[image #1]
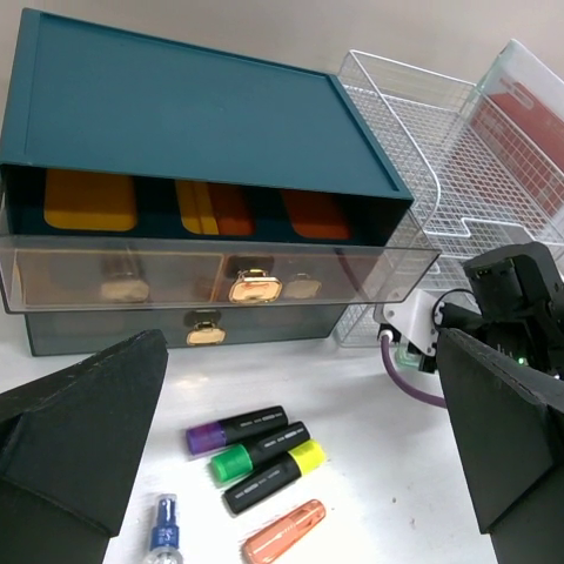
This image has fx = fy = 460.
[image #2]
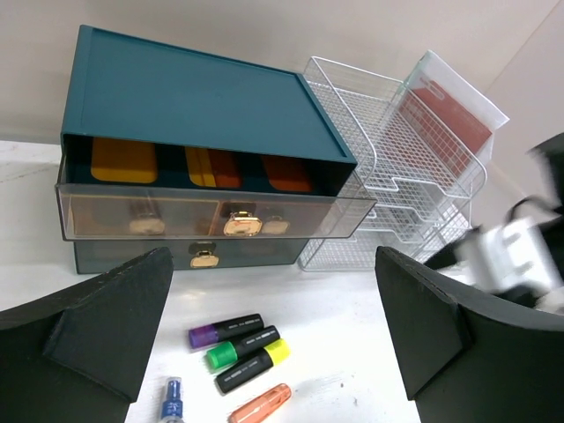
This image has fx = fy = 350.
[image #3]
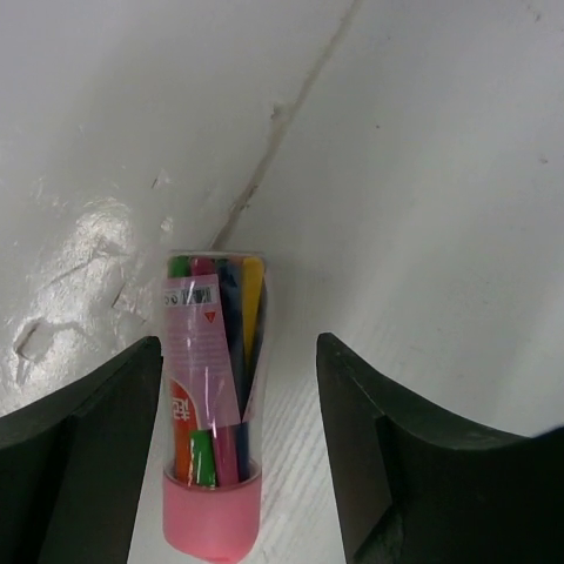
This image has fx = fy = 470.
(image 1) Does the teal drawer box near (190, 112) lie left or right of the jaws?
left

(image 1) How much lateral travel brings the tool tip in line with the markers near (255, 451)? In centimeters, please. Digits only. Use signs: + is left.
5.3

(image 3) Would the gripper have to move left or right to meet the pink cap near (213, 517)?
left

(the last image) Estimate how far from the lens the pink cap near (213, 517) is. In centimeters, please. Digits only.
17.6

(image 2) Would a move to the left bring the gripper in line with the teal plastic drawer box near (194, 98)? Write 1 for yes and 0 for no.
1

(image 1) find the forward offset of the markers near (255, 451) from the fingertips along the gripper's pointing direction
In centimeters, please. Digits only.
7.6

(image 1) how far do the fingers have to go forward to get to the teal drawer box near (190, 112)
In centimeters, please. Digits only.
28.8

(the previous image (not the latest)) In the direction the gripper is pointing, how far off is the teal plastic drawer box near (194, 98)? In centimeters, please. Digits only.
28.9

